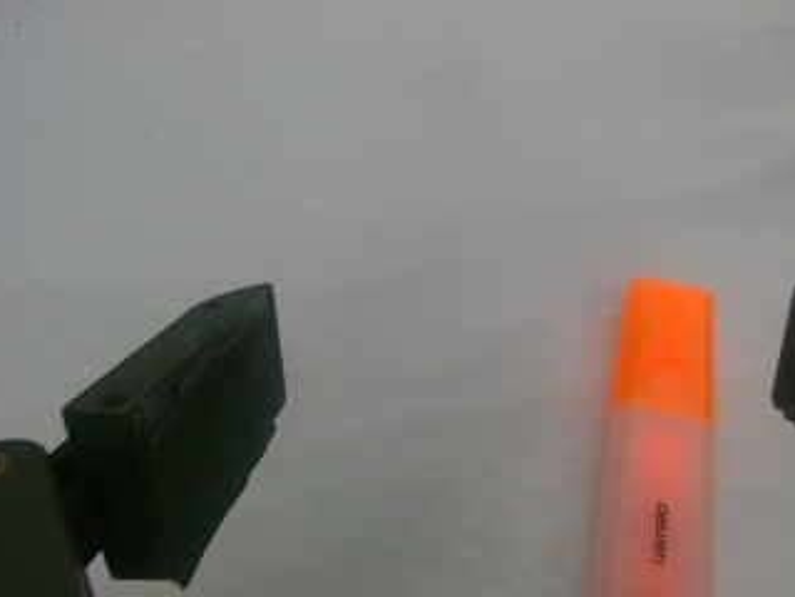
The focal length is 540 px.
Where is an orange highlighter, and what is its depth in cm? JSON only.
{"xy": [652, 555], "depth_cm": 11.3}
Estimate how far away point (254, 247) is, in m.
0.177
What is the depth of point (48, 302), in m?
0.163
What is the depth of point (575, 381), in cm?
15.2
